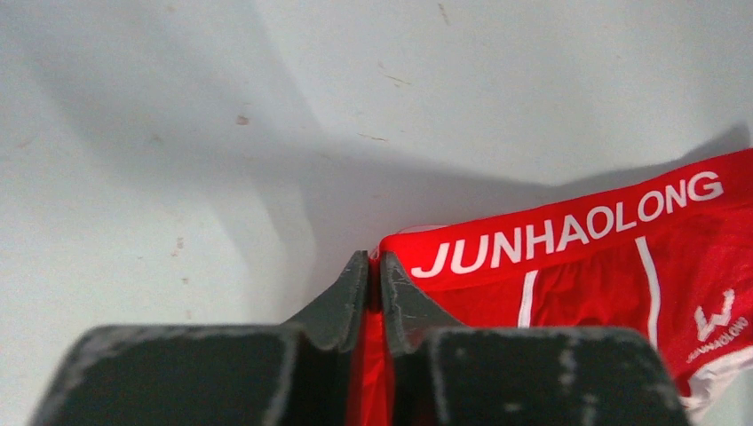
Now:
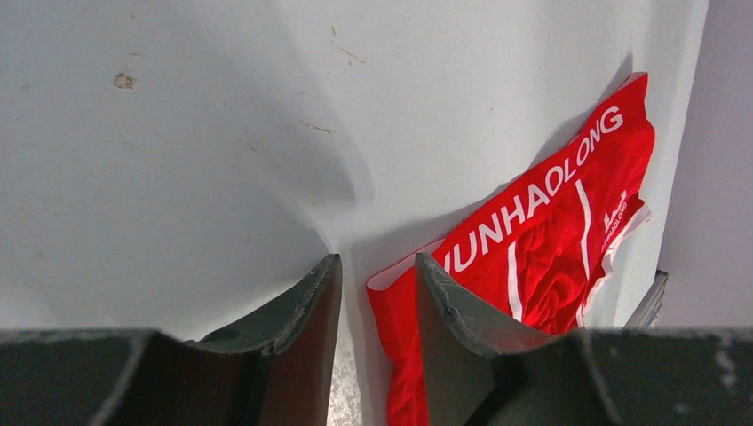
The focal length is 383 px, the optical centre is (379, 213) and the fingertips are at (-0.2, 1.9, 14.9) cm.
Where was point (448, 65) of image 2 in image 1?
[490, 81]
